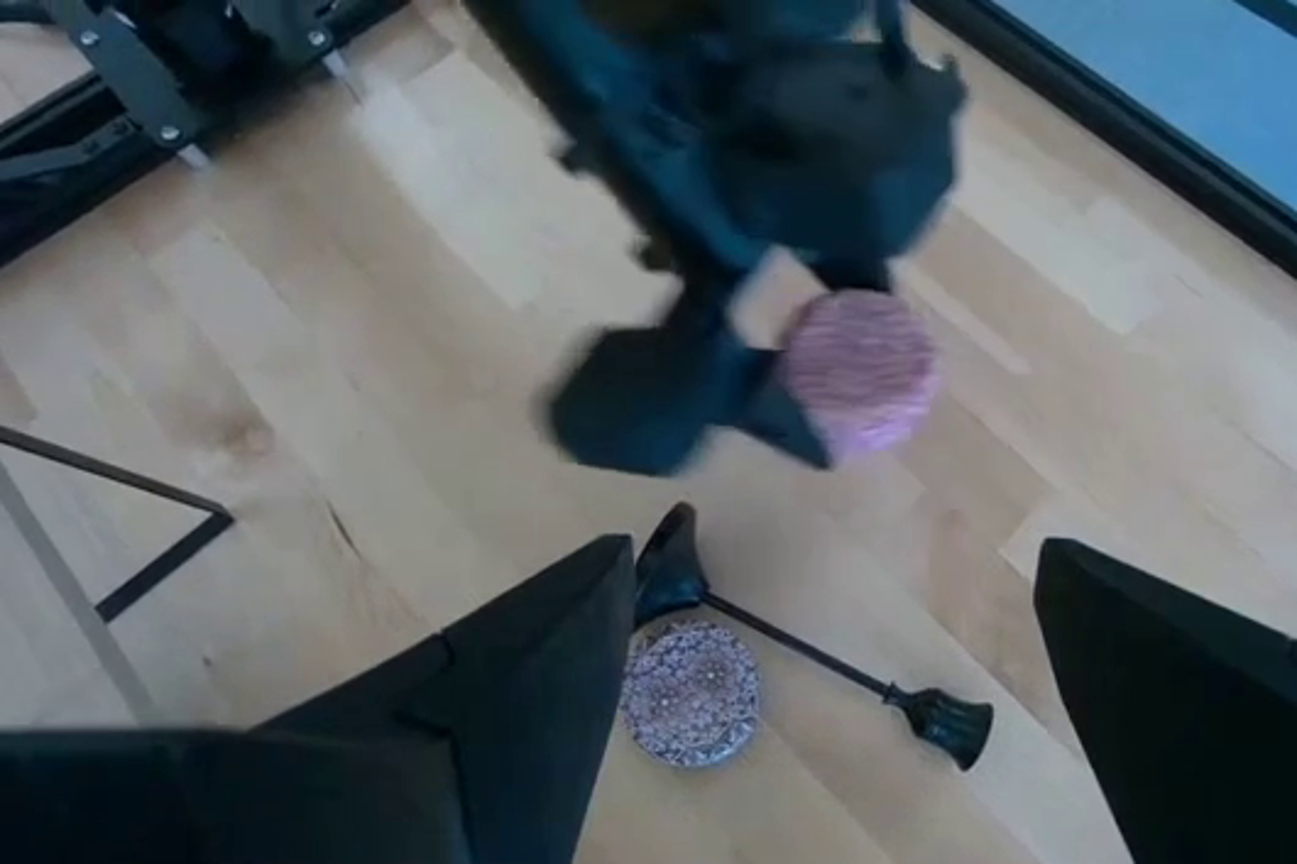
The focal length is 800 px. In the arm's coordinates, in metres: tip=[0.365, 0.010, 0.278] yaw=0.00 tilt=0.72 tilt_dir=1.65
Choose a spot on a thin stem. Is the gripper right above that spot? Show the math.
Thin stem: at (799, 644)
Going straight down, the gripper lands at: (833, 688)
Gap right in the picture: about -0.016 m
Gap up in the picture: about 0.020 m
Picture right, in the arm's axes = (cos(yaw), sin(yaw)) = (cos(0.00), sin(0.00)) = (1.000, 0.000)
Picture up, in the arm's axes = (-sin(yaw), cos(yaw)) = (0.000, 1.000)
Move = gap right * picture right + gap up * picture up = -0.016 * (1.000, 0.000) + 0.020 * (0.000, 1.000) = (-0.016, 0.020) m
Goal = tip + move = (0.365, 0.010) + (-0.016, 0.020) = (0.349, 0.030) m
Distance to move = sqrt((-0.016)^2 + 0.020^2) = 0.026 m
Lined up (within 0.02 m)? 0.026 >= 0.02, so no
